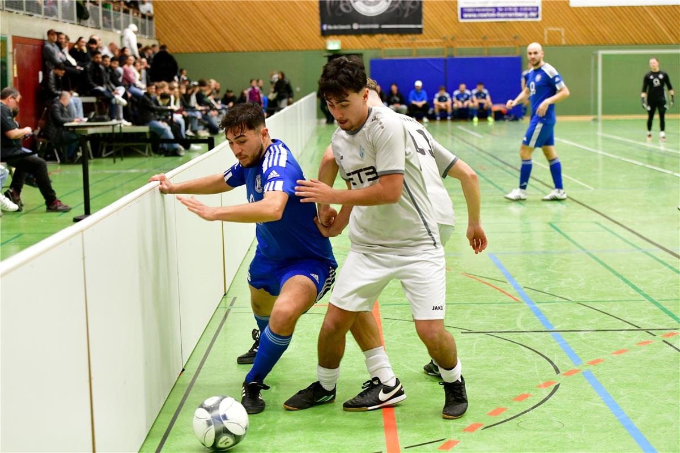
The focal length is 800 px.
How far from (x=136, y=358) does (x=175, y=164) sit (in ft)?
45.5

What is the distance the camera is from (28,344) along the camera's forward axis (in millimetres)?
2543

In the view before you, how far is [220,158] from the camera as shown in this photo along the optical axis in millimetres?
6953

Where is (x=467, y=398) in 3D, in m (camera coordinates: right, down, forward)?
(0.73, 0.99, 4.59)

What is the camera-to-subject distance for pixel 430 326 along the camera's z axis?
425 cm

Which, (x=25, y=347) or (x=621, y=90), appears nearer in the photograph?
(x=25, y=347)

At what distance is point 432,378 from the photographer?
512 centimetres

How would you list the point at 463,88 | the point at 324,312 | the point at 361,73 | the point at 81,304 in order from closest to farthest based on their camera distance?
the point at 81,304, the point at 361,73, the point at 324,312, the point at 463,88

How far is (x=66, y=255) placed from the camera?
2957 mm

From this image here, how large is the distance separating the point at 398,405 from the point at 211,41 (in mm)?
31475

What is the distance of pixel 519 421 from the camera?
438cm

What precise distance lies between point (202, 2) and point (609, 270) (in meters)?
28.9

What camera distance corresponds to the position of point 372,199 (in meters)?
4.05

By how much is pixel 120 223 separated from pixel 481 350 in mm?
2935

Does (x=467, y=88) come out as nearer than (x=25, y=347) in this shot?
No

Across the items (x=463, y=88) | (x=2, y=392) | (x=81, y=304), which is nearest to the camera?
(x=2, y=392)

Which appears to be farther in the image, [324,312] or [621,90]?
[621,90]

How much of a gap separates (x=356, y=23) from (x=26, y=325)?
32670 mm

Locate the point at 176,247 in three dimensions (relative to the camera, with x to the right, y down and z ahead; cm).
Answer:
(-105, 13, 510)

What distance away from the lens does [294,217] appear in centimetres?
458

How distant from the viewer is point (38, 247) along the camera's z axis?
273 centimetres

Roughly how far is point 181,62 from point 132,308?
31912 mm

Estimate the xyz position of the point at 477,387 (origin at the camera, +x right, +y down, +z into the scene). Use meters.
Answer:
(0.85, 1.00, 4.92)
